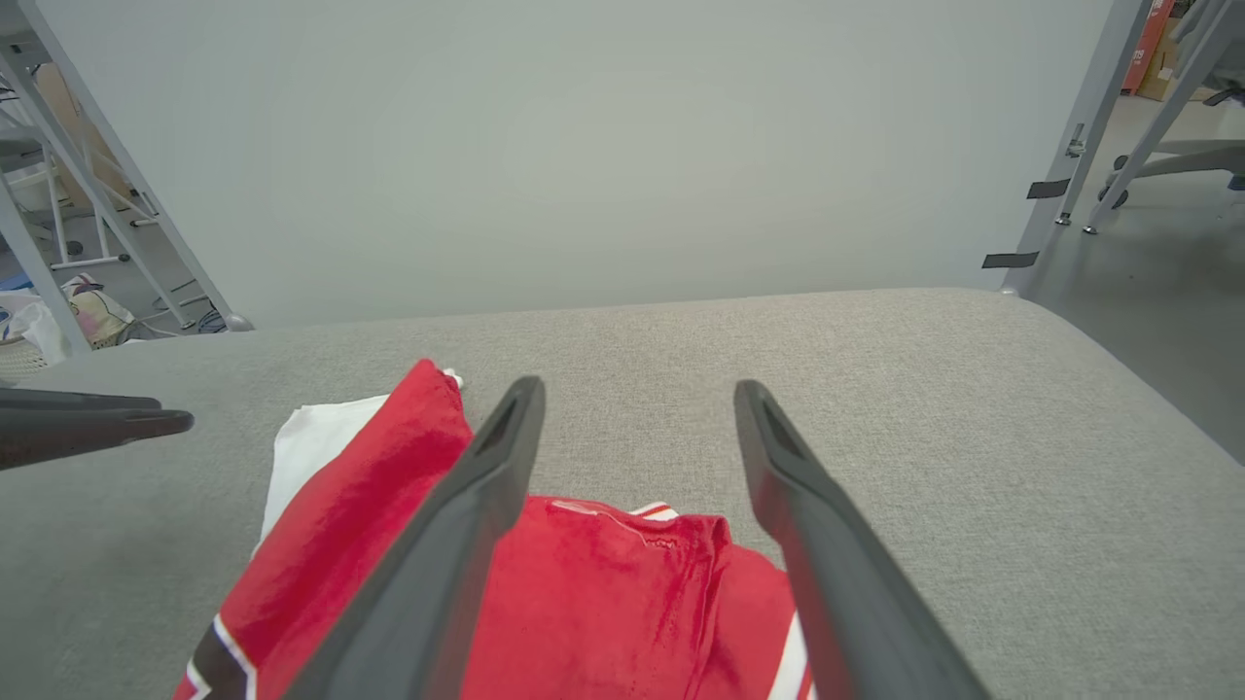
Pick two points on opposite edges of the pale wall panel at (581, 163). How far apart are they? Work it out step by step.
True span: about 118.2 cm
Opposite edges: (136, 163), (1050, 163)
Span in pixels = 1050 - 136 = 914 px
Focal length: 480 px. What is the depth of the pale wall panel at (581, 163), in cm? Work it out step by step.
Distance from the camera = focal length * true span / span in pixels = 480 * 118.2 / 914 = 62.1 cm
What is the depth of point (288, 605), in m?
0.184
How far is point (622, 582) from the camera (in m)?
0.199
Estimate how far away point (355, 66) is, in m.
0.534
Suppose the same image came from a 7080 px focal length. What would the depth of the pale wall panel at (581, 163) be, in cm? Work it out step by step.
Distance from the camera = focal length * true span / span in pixels = 7080 * 118.2 / 914 = 915.6 cm
